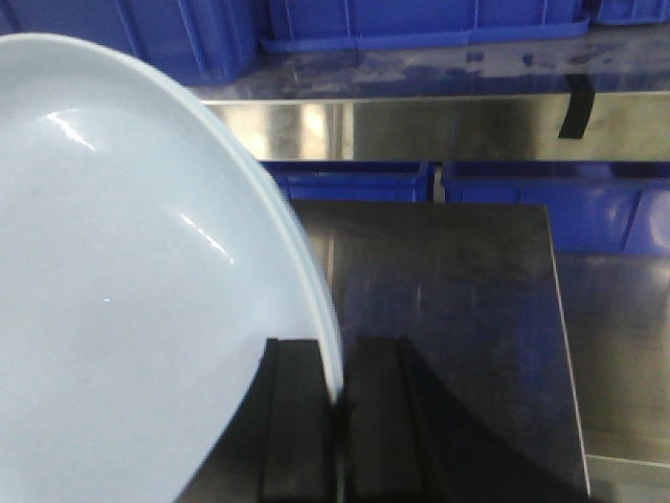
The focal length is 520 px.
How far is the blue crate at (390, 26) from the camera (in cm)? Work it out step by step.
True size ≈ 34.5 cm
Edge pixels: (272, 26), (586, 26)
Size in the image = 586 - 272 = 314 px
Distance from the camera = focal length × true size / size in the image = 520 × 34.5 / 314 = 57.1 cm
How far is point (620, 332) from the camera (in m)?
0.842
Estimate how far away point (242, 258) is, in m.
0.136
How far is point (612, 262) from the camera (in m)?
0.966
